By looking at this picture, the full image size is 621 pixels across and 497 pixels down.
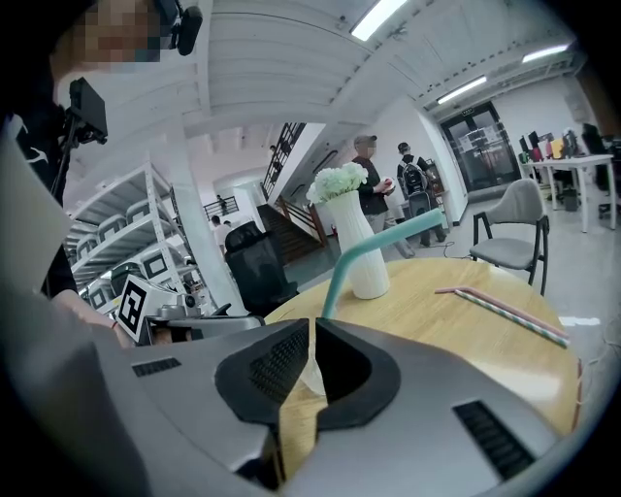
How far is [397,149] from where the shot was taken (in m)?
2.619

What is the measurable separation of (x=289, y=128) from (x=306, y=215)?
101.62 inches

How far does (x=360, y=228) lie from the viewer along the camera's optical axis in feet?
0.964

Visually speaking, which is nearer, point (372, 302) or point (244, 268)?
point (372, 302)

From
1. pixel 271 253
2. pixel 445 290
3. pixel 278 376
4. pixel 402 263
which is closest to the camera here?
pixel 278 376

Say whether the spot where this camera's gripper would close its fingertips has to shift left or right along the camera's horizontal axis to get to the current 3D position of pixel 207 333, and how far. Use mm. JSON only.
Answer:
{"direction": "left", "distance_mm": 113}

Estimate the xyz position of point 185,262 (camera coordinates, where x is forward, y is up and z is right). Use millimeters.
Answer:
(1162, -156, -1223)

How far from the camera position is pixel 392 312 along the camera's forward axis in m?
0.240

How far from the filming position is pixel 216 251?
4.422 ft

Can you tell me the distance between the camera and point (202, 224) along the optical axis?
1281 mm

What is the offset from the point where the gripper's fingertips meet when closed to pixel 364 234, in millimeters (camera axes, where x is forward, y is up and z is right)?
(186, 78, 116)

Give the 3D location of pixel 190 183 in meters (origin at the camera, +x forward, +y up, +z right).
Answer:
(1.229, 0.669, -1.292)

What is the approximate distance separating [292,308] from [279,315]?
1.76 inches

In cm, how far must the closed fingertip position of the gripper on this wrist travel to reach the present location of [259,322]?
8.6

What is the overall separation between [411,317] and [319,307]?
8.85 inches

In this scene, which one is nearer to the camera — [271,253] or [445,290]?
[445,290]

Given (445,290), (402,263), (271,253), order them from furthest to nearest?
(271,253) → (402,263) → (445,290)

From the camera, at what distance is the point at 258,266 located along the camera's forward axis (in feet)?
3.683

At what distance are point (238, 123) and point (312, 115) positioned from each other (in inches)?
50.03

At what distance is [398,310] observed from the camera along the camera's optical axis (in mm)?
237

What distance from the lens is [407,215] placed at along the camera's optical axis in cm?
277.4

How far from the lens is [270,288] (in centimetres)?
112.3

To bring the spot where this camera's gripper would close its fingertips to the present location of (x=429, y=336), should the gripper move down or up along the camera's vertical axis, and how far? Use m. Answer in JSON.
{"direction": "down", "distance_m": 0.073}

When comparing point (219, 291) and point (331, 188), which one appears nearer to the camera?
point (331, 188)

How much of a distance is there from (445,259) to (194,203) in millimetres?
1895

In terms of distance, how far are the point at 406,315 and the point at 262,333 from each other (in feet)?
0.805

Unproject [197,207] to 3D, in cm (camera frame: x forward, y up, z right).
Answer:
(126.5, 40.8, -118.3)
